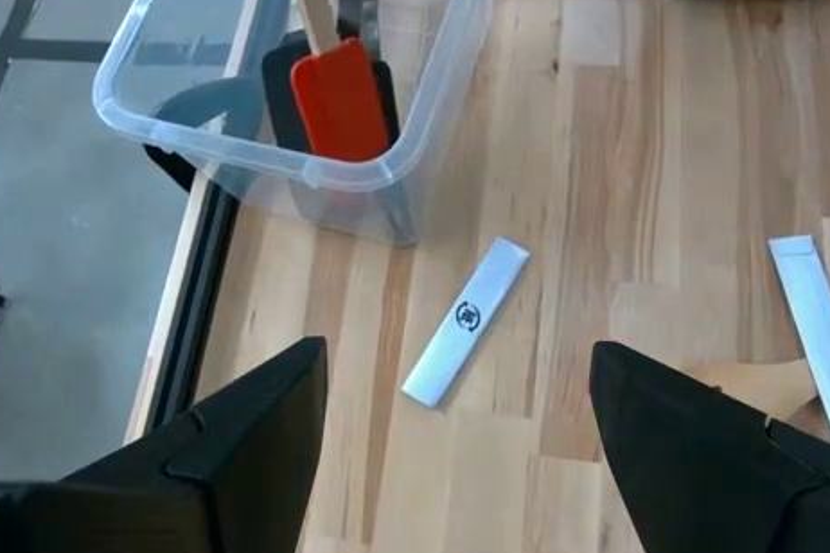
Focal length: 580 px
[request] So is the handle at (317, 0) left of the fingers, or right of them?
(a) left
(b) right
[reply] (a)
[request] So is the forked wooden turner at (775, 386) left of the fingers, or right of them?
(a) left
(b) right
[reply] (b)
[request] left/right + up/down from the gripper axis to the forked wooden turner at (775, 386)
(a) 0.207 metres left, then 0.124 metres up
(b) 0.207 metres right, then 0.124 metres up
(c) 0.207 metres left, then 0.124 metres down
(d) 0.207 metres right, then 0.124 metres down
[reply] (d)
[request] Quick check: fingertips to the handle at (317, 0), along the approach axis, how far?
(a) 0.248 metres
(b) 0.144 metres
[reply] (a)
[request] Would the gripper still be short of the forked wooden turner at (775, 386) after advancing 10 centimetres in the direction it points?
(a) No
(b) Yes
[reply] (b)
